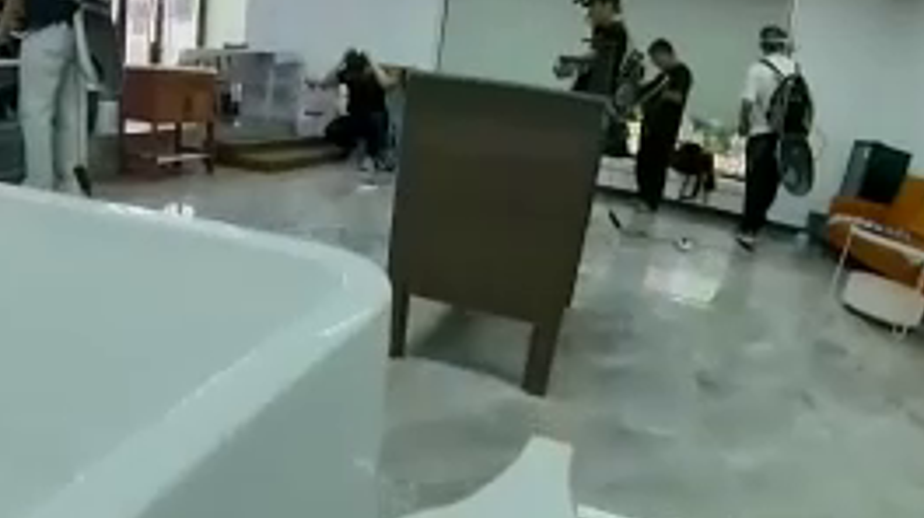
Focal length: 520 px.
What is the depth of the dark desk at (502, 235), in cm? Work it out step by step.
Real span ≈ 46.2 cm
Opposite edges: (394, 222), (581, 245)
Span in the image = √((581 − 394)² + (245 − 222)²) = 188 px
Depth = focal length × real span / span in the image = 520 × 46.2 / 188 = 127.8 cm
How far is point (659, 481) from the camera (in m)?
1.074
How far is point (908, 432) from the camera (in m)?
1.372
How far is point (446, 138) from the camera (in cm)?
120.2
